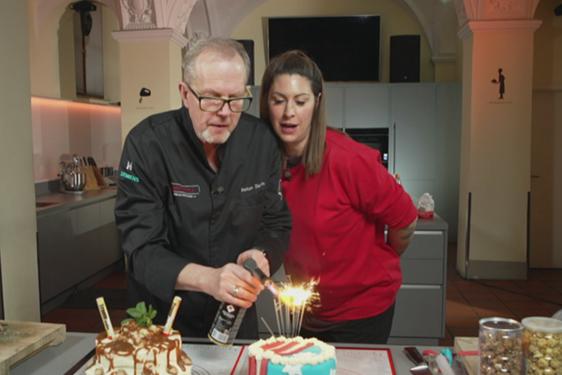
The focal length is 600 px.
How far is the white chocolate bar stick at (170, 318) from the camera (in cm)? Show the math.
Opposite edges: (178, 296), (165, 335)
Actual size ≈ 12.0 cm
Apparent size = √((178 - 165)² + (335 - 296)²) = 41 px
Depth = focal length · actual size / apparent size = 600 · 12.0 / 41 = 175.6 cm
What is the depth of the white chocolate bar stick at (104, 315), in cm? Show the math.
Opposite edges: (99, 296), (112, 339)
Actual size ≈ 12.8 cm
Apparent size = √((112 - 99)² + (339 - 296)²) = 45 px
Depth = focal length · actual size / apparent size = 600 · 12.8 / 45 = 170.7 cm
